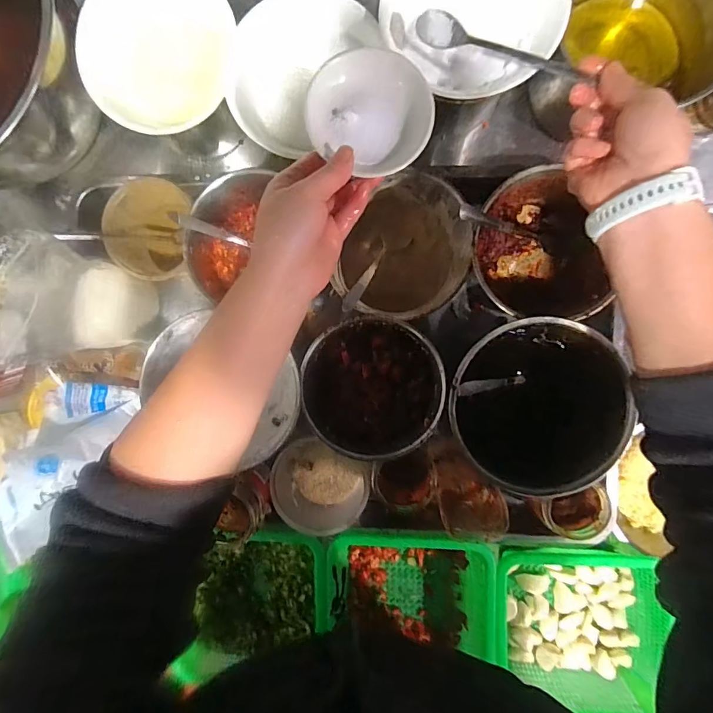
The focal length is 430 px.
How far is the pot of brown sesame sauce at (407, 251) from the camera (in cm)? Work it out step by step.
Edges: (443, 180), (361, 312)
Real span ≈ 16.0 cm
Span in the image = √((443 − 361)² + (312 − 180)²) = 155 px
Distance from the camera = focal length × real span ÷ span in the image = 430 × 16.0 ÷ 155 = 44.4 cm
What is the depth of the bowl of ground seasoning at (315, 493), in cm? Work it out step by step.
Edges: (269, 486), (370, 486)
Real span ≈ 11.1 cm
Span in the image = 370 − 269 = 101 px
Distance from the camera = focal length × real span ÷ span in the image = 430 × 11.1 ÷ 101 = 47.3 cm
